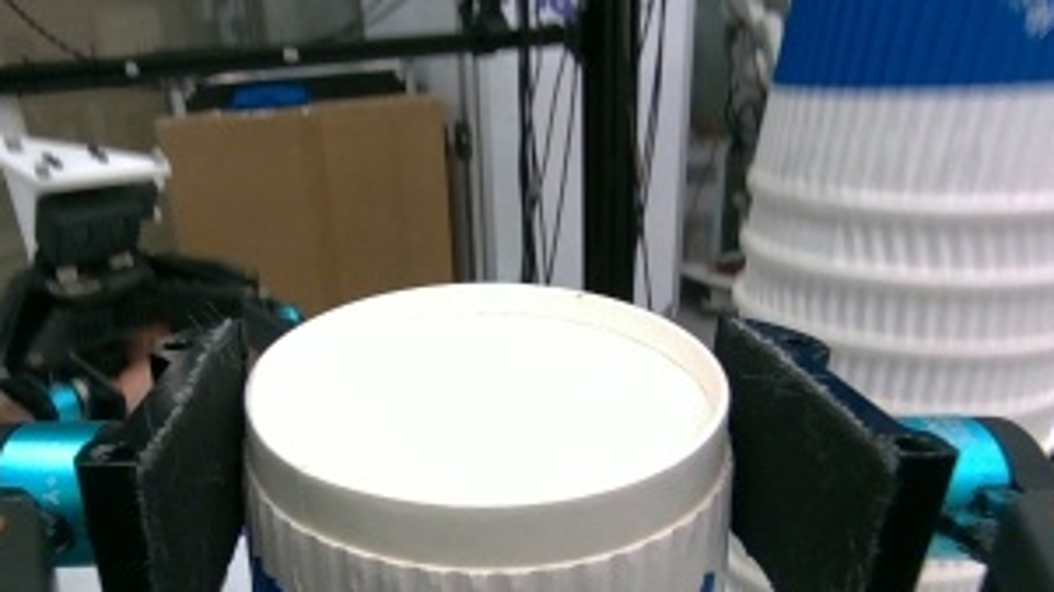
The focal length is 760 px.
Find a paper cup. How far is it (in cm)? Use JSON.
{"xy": [488, 457], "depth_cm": 8.1}
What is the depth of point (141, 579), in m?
0.08
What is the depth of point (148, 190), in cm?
34.7
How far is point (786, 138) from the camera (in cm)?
17.5
